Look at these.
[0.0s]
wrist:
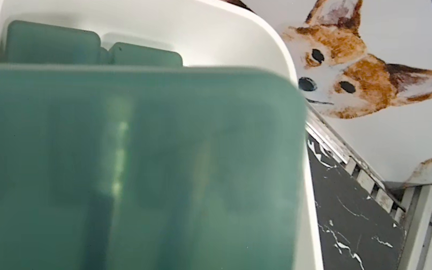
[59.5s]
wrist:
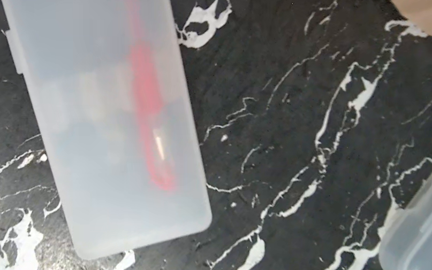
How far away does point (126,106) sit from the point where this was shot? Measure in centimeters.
The range from the camera to point (126,106) is 15.3 centimeters.
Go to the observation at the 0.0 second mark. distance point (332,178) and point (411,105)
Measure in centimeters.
Point (411,105) lies at a distance from point (332,178) of about 10.9 centimeters.
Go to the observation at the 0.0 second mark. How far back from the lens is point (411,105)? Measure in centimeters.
Point (411,105) has a depth from the camera of 44.4 centimeters.
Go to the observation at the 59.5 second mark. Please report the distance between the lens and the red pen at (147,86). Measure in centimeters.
From the lens, the red pen at (147,86) is about 15.3 centimeters away.
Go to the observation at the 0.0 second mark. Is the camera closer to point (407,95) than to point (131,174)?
No.
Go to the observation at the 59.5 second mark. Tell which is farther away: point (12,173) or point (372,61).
Of point (12,173) and point (372,61), the more remote from the camera is point (372,61).
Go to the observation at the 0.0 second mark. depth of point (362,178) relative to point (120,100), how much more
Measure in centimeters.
Seen from the camera, point (362,178) lies further off than point (120,100) by about 41.3 centimeters.
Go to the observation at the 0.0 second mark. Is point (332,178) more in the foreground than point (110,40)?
No.
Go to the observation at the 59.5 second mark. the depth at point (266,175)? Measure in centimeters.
The camera depth at point (266,175) is 20.7 centimeters.
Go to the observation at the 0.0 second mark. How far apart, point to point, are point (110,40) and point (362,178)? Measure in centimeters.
From point (110,40) to point (362,178) it is 33.2 centimeters.
